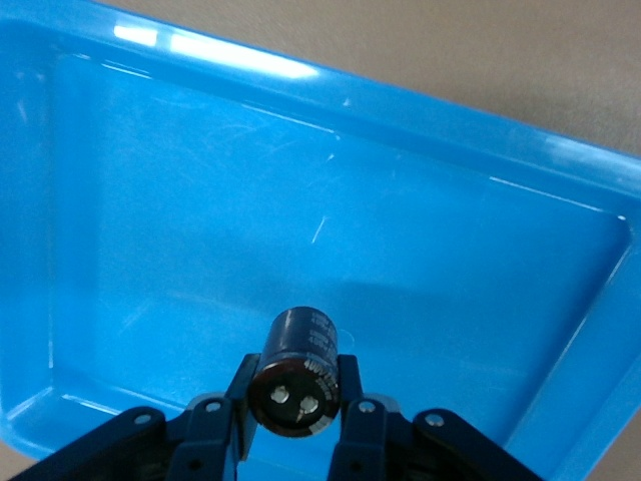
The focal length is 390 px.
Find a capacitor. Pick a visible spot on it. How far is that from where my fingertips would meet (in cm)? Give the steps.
Where the fingertips would meet: at (299, 391), depth ≈ 16.4 cm
Capacitor: at (297, 374), depth ≈ 12.5 cm
Ahead = object depth − fingertip depth = 12.5 − 16.4 = -3.9 cm
Right of the fingertips ≈ 0.2 cm
Down from the fingertips ≈ -2.0 cm
Straight-line distance = √(ahead² + right² + down²) = √((-3.9)² + 0.2² + (-2.0)²) = 4.4 cm
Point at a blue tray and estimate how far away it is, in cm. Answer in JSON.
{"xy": [421, 252], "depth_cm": 19.6}
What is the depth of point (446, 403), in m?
0.226
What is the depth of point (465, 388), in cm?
22.1
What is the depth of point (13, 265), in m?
0.208
